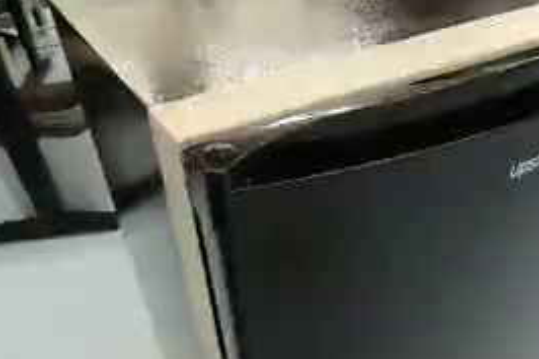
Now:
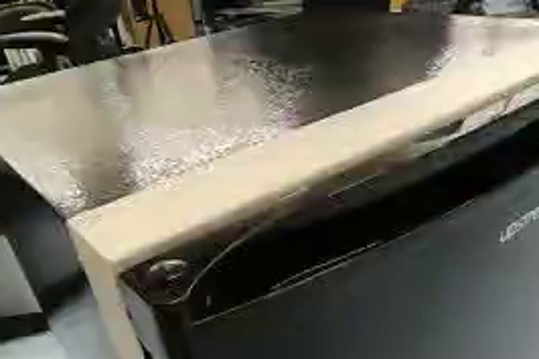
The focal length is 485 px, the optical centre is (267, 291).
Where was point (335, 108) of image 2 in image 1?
[394, 36]
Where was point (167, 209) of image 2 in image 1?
[229, 107]
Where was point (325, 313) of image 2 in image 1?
[343, 207]
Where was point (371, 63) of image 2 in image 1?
out of view
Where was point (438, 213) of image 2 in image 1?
[455, 139]
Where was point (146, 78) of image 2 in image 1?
out of view
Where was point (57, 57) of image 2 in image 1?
out of view
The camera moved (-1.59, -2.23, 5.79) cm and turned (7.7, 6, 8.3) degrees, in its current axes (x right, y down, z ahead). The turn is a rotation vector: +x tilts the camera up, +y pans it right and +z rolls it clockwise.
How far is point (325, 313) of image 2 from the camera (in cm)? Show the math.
Match in image 1: (343, 207)
Lens distortion: small
Corrected for the turn = (343, 207) rotated by (-7.7, -6, -8.3) degrees = (283, 267)
Disparity in y = 267 − 313 = -46 px
Pixels from centre = 267 − 291 = -24 px
Depth = (focal length × move down − pixels from centre × move ahead) ÷ disparity = (485 × (-2.23) − (-24) × 5.79) ÷ (-46) = (-1081.55 − (-138.96)) ÷ (-46) = -942.59 ÷ (-46) = 20.5 cm
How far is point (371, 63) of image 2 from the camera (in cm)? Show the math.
Match in image 1: out of view, so can't triangulate
Depth ≈ 35.6 cm
